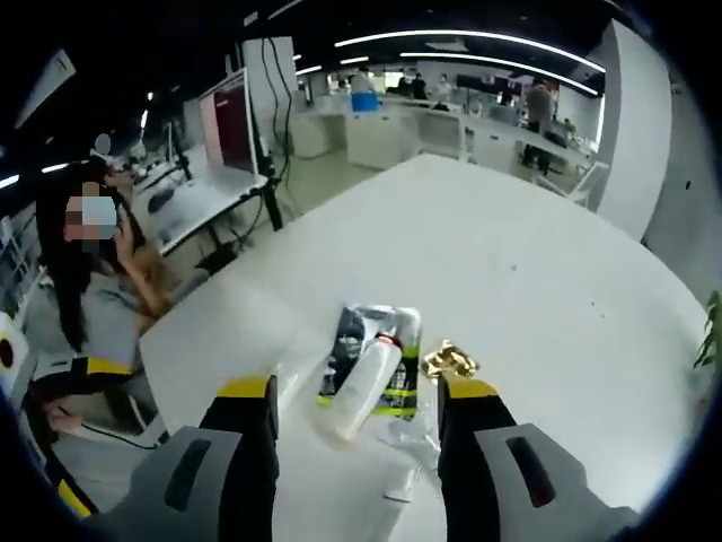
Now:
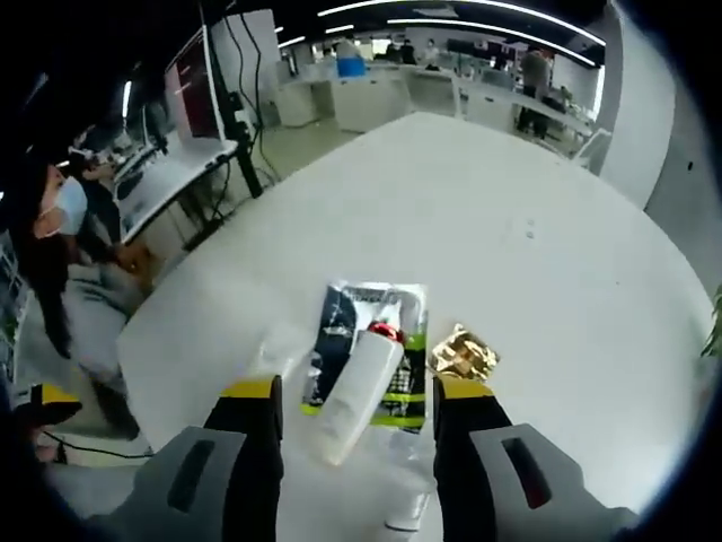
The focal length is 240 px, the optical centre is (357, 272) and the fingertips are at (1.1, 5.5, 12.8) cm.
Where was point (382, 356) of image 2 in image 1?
[385, 360]
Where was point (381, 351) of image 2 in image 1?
[384, 356]
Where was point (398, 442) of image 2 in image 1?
[395, 427]
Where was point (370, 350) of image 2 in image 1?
[375, 355]
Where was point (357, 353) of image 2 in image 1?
[364, 358]
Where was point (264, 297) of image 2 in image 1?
[287, 313]
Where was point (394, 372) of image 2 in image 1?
[393, 372]
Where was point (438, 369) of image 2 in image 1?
[429, 372]
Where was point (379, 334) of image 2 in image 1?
[383, 344]
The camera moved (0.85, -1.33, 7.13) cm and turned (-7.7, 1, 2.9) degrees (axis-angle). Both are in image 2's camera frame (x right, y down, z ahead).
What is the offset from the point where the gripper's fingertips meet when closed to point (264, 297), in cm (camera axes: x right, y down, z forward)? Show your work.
In image 1: (287, 313)
Lens distortion: too large to triangulate
Depth by eye ≈ 29.5 cm
Right of the camera ≈ -12.1 cm
Down from the camera ≈ 3.3 cm
From the fingertips = (right, down, depth) - fingertips = (-12.1, 3.3, 29.5) - (1.1, 5.5, 12.8) = (-13.2, -2.2, 16.7) cm
Between the fingers? no
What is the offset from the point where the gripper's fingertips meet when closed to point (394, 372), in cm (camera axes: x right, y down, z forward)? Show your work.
In image 1: (393, 372)
Lens distortion: small
Without the rotation = (393, 372) rotated by (7.7, -1, -2.9) degrees = (391, 334)
Parallax in y = 334 - 372 = -38 px
Pixels from centre = 334 - 272 = 62 px
Depth = (focal length · move down - pixels from centre · move ahead) / parallax = (240 · (-1.33) - 62 · 7.13) / (-38) = (-319.2 - 442.06) / (-38) = -761.26 / (-38) = 20.0 cm
Right of the camera ≈ 3.3 cm
Down from the camera ≈ 8.9 cm
From the fingertips = (right, down, depth) - fingertips = (3.3, 8.9, 20.0) - (1.1, 5.5, 12.8) = (2.2, 3.4, 7.2) cm
Between the fingers? no
